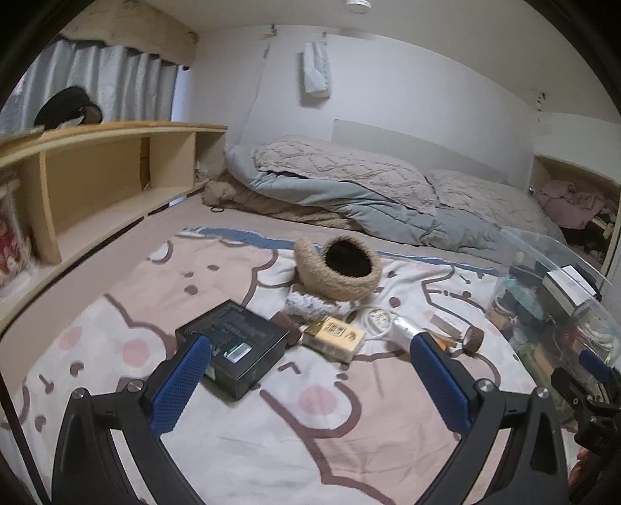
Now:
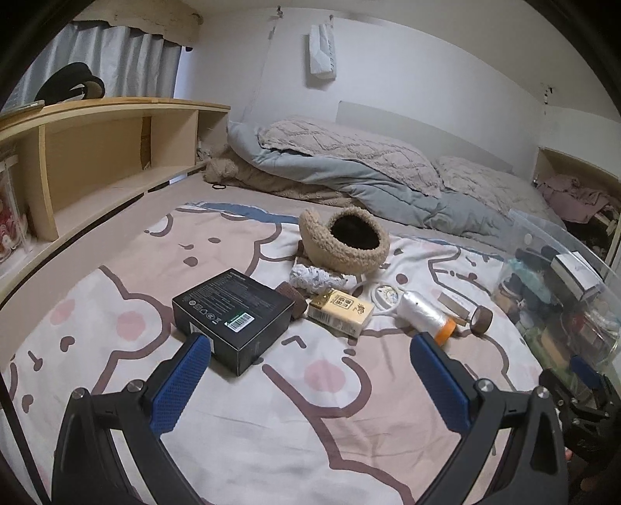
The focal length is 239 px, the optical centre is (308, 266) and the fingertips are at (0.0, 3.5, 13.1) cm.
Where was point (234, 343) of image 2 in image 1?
[233, 372]
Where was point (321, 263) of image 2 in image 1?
[316, 290]
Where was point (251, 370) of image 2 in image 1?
[249, 395]
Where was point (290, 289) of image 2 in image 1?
[284, 319]
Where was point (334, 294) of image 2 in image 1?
[327, 322]
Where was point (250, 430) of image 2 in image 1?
[248, 449]
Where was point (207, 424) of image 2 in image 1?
[208, 442]
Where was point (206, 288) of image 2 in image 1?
[206, 320]
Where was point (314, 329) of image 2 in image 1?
[309, 355]
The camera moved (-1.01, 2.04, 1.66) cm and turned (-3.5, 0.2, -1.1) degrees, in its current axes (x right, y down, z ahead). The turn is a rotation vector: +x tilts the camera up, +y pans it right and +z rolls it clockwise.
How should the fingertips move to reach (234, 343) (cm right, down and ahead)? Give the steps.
Same point in image 1: (233, 372)
Lens distortion: too large to triangulate
Estimated depth: about 19.7 cm
Right of the camera: about -6.6 cm
Down from the camera: about 6.8 cm
From the fingertips = (right, down, depth) - fingertips = (-6.6, 6.8, 19.7) - (0.0, 3.5, 13.1) = (-6.6, 3.3, 6.6) cm
Is that point where the fingertips would close? no
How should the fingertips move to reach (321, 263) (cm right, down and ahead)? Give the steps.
Same point in image 1: (316, 290)
Lens distortion: too large to triangulate
Estimated depth: about 36.2 cm
Right of the camera = (x - centre x) * depth / focal length = (321 - 308) * 36.2 / 239 = 2.0 cm
Down from the camera = (y - centre y) * depth / focal length = (263 - 266) * 36.2 / 239 = -0.5 cm
From the fingertips = (right, down, depth) - fingertips = (2.0, -0.5, 36.2) - (0.0, 3.5, 13.1) = (2.0, -4.0, 23.1) cm
Is that point where the fingertips would close? no
